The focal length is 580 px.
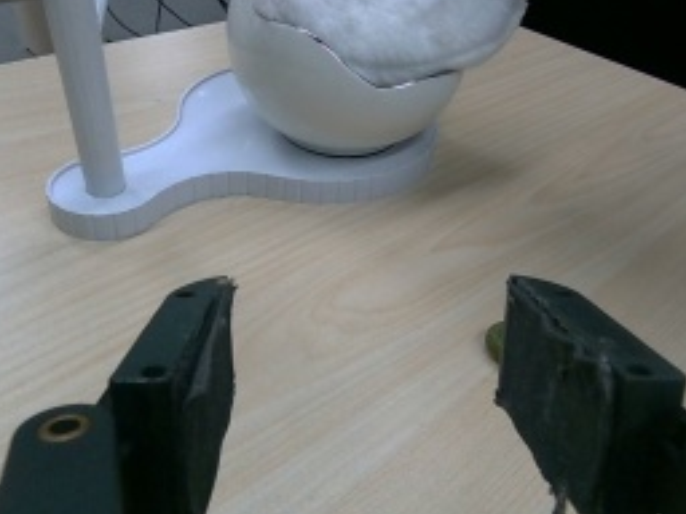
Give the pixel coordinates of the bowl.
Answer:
[330, 100]

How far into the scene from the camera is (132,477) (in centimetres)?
7.1

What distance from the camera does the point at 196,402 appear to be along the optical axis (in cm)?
7.5

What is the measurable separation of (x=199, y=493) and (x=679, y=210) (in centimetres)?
37.3

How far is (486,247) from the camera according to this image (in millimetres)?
315

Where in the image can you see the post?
(76, 78)

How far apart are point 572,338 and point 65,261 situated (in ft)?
0.81

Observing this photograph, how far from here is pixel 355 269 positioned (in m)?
0.29

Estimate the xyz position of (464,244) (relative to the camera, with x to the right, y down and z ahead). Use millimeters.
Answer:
(65, -6, 314)

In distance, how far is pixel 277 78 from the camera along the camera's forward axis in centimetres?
29.5

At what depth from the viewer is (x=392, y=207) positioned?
13.17 inches

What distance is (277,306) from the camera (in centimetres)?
26.3

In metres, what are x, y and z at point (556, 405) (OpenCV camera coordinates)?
(0.031, 0.022, 0.085)

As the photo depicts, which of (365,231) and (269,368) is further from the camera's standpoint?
(365,231)

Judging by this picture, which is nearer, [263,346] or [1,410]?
[1,410]

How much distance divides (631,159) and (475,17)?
18.0cm

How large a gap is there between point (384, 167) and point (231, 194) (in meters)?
0.09

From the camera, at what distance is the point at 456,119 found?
0.43 m

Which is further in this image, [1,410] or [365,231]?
[365,231]
